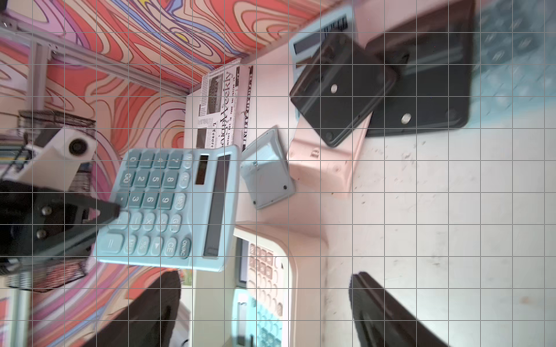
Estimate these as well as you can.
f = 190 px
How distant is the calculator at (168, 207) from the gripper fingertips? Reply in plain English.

The distance from the fingertips to the calculator at (168, 207) is 15.3 cm.

